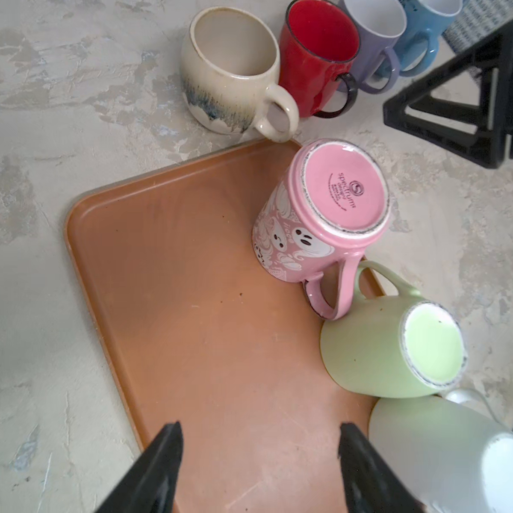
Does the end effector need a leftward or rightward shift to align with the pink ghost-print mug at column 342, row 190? right
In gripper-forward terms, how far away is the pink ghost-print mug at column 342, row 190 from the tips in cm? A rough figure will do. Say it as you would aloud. fifteen centimetres
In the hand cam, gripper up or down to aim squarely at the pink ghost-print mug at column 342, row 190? up
